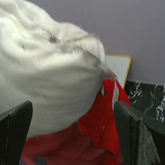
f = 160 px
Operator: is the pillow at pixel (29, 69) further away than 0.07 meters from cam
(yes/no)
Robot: yes
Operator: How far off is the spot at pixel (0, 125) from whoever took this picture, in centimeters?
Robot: Close to 8.6 centimeters.
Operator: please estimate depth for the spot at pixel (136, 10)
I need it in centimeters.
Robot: About 56.4 centimeters.
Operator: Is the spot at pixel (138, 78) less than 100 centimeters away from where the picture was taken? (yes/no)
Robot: yes
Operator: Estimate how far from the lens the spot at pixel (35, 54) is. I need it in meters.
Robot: About 0.180 meters from the camera.
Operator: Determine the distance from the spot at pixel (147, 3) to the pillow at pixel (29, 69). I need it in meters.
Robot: The distance is about 0.513 meters.
